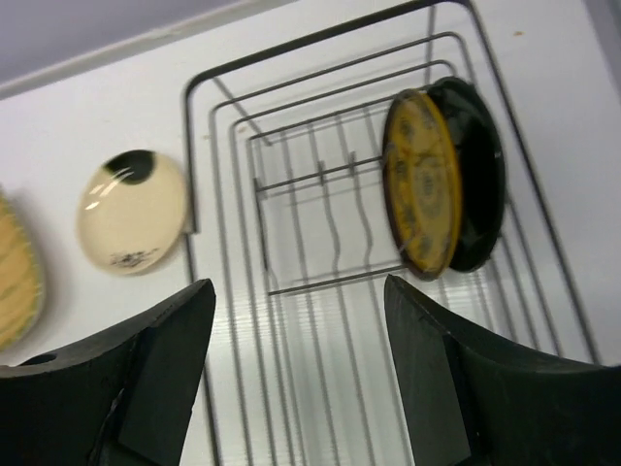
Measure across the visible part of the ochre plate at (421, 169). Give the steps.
Actual size ~ 14.4 cm
Edges: (422, 94), (422, 279)
Size in the image = 279 - 94 = 185 px
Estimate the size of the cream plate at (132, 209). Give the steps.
Actual size ~ 15.1 cm
Edges: (104, 269), (161, 154)
Size in the image = sqrt((161 - 104)**2 + (269 - 154)**2) = 128 px
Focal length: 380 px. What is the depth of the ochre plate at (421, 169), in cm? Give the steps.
Depth = focal length * actual size / size in the image = 380 * 14.4 / 185 = 29.6 cm
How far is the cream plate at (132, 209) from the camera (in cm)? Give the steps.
Depth = focal length * actual size / size in the image = 380 * 15.1 / 128 = 44.8 cm
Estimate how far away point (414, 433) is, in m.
0.11
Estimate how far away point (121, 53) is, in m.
0.54
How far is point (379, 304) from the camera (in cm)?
36.7
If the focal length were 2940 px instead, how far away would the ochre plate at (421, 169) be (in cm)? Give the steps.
Depth = focal length * actual size / size in the image = 2940 * 14.4 / 185 = 228.8 cm
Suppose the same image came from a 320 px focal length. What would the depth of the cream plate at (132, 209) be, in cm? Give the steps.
Depth = focal length * actual size / size in the image = 320 * 15.1 / 128 = 37.8 cm
